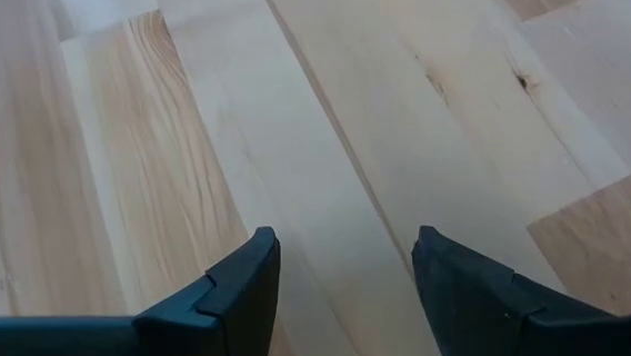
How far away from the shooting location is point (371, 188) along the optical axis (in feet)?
0.417

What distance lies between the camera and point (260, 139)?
134 millimetres

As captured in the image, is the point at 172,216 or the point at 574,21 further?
the point at 574,21

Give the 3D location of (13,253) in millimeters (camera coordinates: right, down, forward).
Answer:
(-102, 25, 118)

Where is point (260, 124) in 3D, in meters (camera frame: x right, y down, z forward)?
(-0.021, -0.020, 0.137)

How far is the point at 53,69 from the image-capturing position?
0.146 metres

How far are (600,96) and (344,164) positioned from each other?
10.5 cm

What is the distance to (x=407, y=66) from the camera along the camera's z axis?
0.146m

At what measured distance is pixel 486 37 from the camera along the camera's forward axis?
15.2cm

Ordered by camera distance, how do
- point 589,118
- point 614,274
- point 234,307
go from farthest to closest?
point 589,118 → point 614,274 → point 234,307

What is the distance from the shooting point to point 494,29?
0.153 m

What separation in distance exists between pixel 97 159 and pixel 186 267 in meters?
0.054

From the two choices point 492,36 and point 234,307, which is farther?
point 492,36

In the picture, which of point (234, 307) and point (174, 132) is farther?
point (174, 132)

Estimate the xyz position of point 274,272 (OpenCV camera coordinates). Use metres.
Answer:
(-0.011, 0.024, 0.093)

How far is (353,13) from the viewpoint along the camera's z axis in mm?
156

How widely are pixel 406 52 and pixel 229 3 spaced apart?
8.0 cm

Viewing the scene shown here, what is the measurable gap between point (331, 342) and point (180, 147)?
86 millimetres

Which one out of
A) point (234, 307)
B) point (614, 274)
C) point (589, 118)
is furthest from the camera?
point (589, 118)

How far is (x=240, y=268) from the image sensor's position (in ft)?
0.253

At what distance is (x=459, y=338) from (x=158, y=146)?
0.116 meters

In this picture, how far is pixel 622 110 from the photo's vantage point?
139mm
